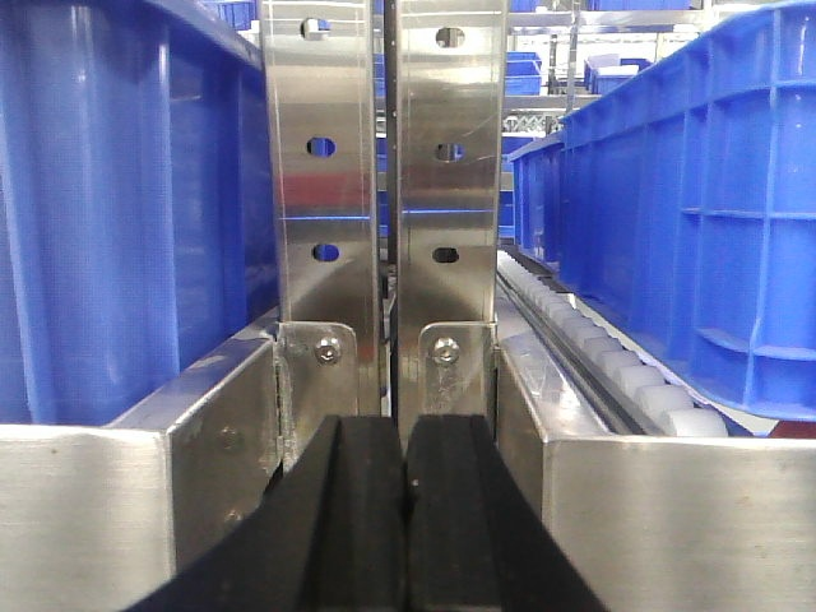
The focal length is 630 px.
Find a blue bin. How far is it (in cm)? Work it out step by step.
Pixel: (690, 207)
Endpoints: (688, 45), (688, 381)
Apparent span = 381 − 45 = 336 px
True span ≈ 15.2 cm
Depth = focal length × true span ÷ apparent span = 630 × 15.2 ÷ 336 = 28.5 cm
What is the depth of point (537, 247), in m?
0.751
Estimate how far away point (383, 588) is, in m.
0.073
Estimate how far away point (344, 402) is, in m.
0.299
